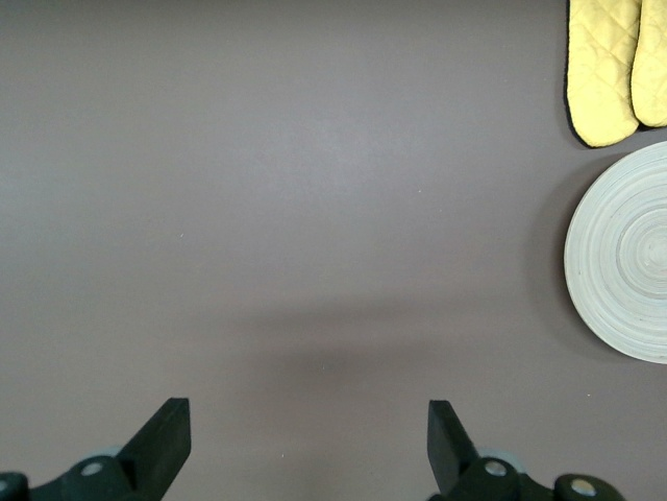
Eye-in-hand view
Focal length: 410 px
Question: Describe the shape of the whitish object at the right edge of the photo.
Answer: It is round, with part of it cut off by the edge of the photo.

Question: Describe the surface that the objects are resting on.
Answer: They are resting on a plain, smooth gray surface.

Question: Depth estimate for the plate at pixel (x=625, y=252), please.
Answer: Around 54.3 cm

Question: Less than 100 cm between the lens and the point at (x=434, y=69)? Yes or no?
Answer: Yes

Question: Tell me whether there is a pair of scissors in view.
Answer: No, there are no scissors in view.

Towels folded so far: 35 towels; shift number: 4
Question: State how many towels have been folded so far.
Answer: 35 towels

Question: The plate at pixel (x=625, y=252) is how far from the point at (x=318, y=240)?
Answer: Around 41.9 cm

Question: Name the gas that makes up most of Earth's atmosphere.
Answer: Nitrogen

